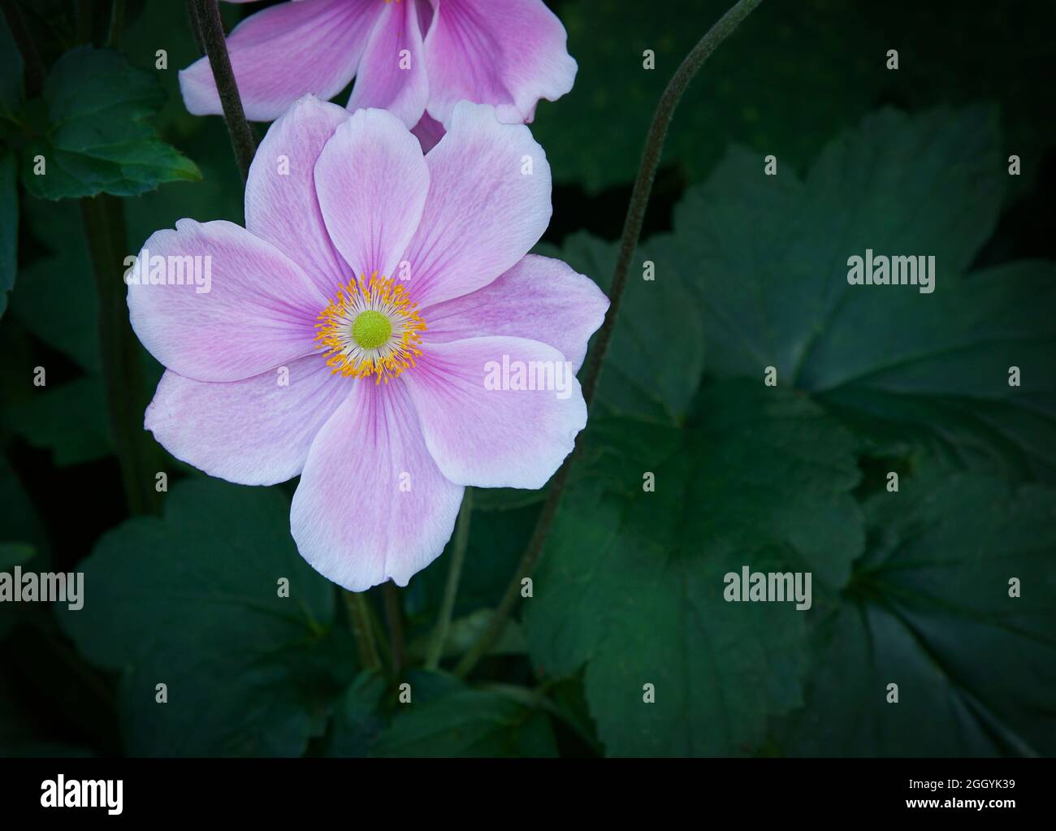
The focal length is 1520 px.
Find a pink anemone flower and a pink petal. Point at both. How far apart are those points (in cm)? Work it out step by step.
Pink anemone flower: at (370, 331), depth ~ 23.6 cm
Pink petal: at (373, 494), depth ~ 23.3 cm
Difference in the image plane ~ 2.5 cm
Depth difference = 23.6 - 23.3 = 0.3 cm
Straight-line distance = sqrt(difference in the image plane**2 + depth difference**2) = sqrt(2.5**2 + 0.3**2) = 2.5 cm
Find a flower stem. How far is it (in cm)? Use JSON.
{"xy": [122, 355], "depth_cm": 29.7}
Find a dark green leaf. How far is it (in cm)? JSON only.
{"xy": [680, 566], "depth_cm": 27.7}
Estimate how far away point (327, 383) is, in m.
0.24
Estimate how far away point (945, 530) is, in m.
0.31
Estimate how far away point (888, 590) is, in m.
0.31
